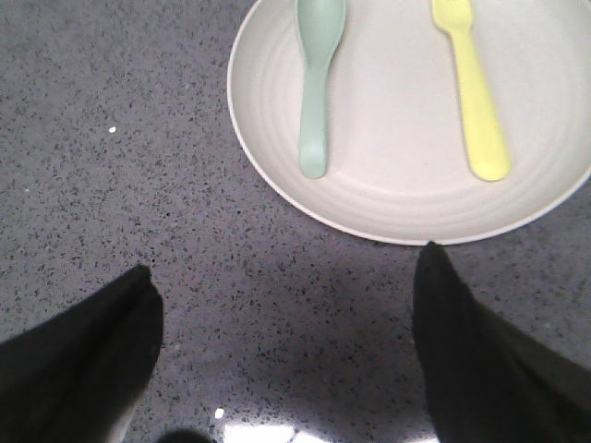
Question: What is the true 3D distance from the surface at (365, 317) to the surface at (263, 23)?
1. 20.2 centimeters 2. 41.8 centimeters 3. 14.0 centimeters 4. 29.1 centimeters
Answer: 1. 20.2 centimeters

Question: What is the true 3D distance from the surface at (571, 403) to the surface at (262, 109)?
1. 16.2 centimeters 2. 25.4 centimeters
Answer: 2. 25.4 centimeters

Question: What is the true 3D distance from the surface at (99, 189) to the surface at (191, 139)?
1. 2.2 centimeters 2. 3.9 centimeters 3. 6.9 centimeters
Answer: 3. 6.9 centimeters

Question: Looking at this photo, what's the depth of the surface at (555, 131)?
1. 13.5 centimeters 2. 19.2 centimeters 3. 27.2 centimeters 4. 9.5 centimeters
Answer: 3. 27.2 centimeters

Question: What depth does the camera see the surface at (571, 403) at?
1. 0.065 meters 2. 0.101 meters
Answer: 1. 0.065 meters

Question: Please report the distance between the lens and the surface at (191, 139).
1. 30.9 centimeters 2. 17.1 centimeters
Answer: 1. 30.9 centimeters

